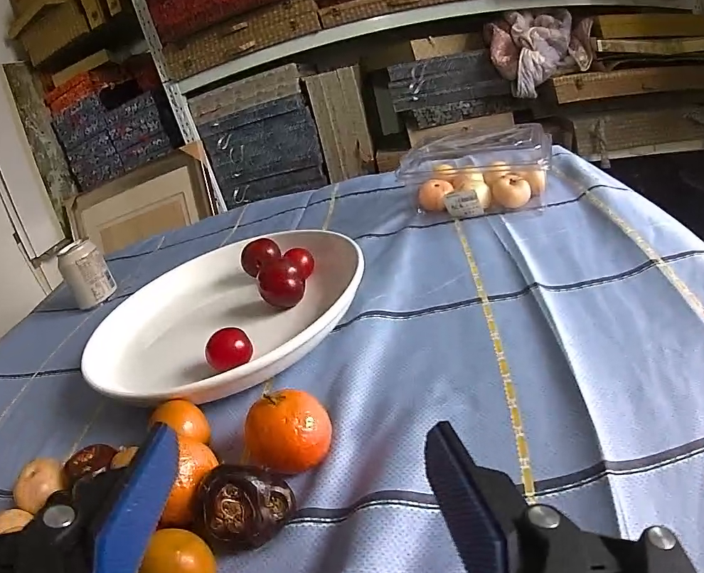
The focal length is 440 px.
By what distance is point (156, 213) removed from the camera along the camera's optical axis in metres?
1.396

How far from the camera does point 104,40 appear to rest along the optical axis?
1380 millimetres

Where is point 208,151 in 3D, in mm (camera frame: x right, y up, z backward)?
(-488, 478, -1414)

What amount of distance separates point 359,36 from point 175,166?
0.755 meters

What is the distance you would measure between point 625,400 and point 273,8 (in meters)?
1.365

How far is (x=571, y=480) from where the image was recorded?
170 mm

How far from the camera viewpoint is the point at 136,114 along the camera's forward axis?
140.4 cm

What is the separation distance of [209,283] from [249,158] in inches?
42.71

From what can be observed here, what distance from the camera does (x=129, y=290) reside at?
539 millimetres

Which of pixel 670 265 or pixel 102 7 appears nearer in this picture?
pixel 670 265

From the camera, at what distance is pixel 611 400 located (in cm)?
20.0

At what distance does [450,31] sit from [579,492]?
4.809 feet

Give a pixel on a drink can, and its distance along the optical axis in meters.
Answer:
(87,274), 0.503 meters

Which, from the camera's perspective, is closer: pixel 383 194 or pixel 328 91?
pixel 383 194

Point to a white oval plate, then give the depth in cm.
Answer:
(164, 342), 37.2 cm

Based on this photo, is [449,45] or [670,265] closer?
[670,265]

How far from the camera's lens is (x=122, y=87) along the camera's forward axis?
4.862 feet

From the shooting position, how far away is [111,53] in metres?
1.438

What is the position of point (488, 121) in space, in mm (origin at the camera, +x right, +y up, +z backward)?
(438, 519, -1262)
